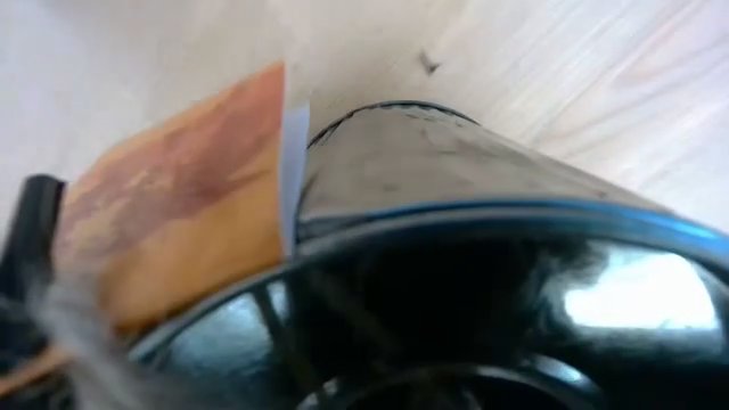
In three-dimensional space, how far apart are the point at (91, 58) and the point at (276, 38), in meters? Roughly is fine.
0.06 m

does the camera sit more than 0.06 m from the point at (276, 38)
Yep

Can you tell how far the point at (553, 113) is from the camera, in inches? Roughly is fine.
5 in

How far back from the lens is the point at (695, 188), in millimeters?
138 mm

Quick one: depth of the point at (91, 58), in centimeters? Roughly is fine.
12 cm

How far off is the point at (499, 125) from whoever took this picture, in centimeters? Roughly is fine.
13 cm

